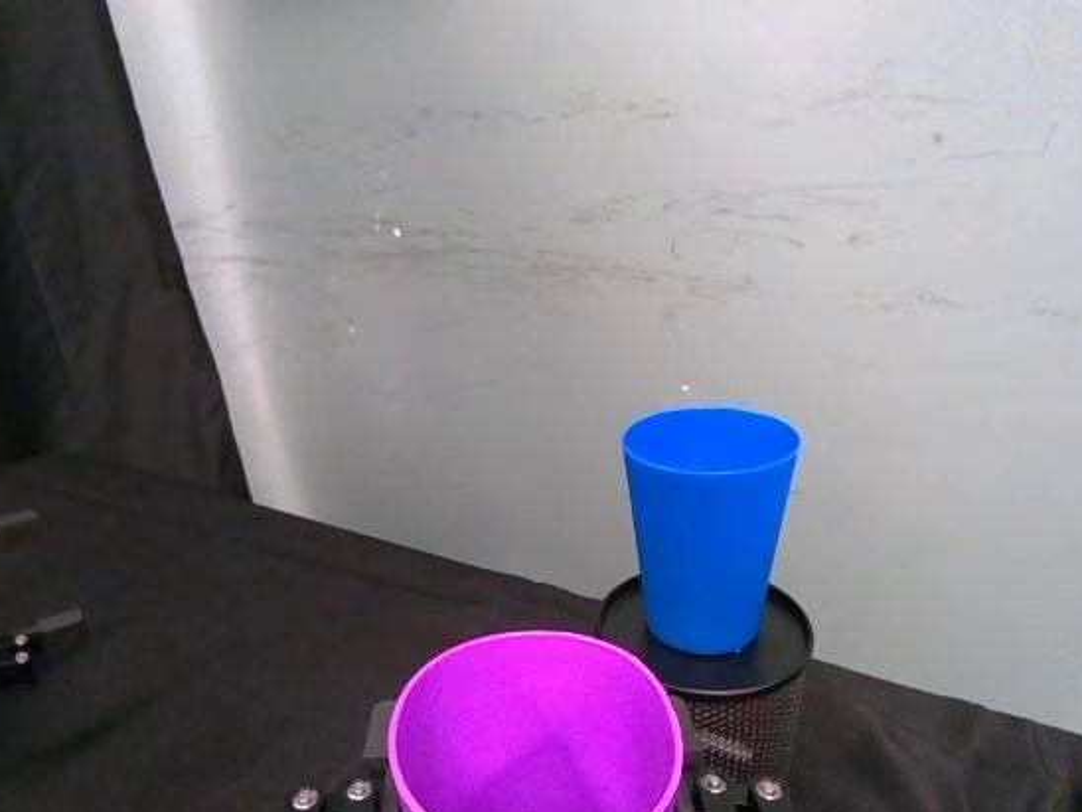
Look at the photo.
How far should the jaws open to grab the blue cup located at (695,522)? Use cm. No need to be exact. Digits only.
5
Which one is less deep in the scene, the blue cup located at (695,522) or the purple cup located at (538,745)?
purple cup
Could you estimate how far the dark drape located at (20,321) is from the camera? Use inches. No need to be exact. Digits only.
32
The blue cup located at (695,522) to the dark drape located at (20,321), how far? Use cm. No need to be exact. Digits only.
81
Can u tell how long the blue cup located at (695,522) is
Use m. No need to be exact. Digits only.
0.10
